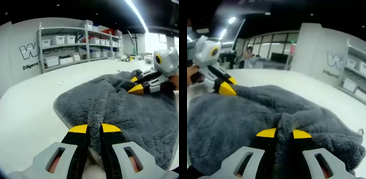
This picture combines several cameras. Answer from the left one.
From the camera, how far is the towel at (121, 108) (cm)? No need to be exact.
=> 14cm or so.
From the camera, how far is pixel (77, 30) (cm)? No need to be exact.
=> 203cm or so.
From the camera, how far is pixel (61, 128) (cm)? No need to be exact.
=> 14cm or so.
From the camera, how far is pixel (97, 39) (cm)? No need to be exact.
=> 263cm or so.
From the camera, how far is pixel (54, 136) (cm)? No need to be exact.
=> 12cm or so.
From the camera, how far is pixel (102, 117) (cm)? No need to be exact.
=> 12cm or so.
